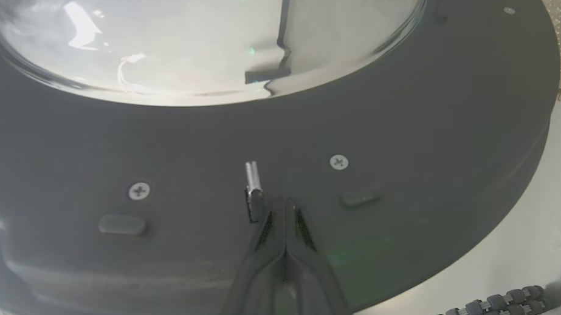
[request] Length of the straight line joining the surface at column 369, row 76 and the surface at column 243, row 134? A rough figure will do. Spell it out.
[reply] Seven centimetres
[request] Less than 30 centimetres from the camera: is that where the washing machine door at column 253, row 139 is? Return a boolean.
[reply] True
